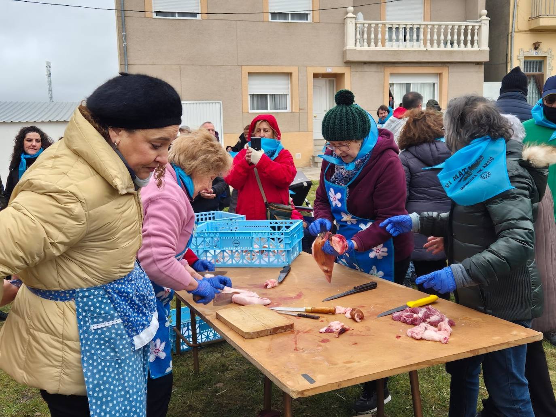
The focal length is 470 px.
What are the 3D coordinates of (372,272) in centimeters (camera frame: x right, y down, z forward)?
(64, 43, 316)

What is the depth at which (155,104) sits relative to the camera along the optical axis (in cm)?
153

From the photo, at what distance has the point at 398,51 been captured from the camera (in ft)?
55.6

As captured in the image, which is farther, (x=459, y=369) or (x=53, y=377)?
(x=459, y=369)

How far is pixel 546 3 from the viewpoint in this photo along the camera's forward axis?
17.5 metres

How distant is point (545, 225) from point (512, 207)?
693 millimetres

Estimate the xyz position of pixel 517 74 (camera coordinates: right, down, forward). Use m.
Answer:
(2.37, -1.33, 4.64)

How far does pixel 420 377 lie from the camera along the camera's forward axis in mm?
3645

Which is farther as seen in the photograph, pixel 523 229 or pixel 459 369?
pixel 459 369

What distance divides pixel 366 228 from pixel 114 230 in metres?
1.78

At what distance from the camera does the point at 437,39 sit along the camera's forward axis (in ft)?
59.6

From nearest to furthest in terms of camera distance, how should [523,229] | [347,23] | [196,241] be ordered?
1. [523,229]
2. [196,241]
3. [347,23]

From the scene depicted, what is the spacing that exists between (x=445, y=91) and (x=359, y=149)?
53.7 ft

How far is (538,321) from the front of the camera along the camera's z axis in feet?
8.30

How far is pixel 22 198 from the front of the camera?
133cm

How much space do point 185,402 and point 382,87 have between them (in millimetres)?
15609

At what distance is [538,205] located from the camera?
243 centimetres

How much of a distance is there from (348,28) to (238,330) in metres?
16.0

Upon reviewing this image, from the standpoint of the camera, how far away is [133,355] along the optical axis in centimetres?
167

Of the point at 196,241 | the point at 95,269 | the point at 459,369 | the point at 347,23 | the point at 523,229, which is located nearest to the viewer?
the point at 95,269

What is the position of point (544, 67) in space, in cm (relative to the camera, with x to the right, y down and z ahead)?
(1074, -567, 1883)

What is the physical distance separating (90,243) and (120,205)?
153 mm
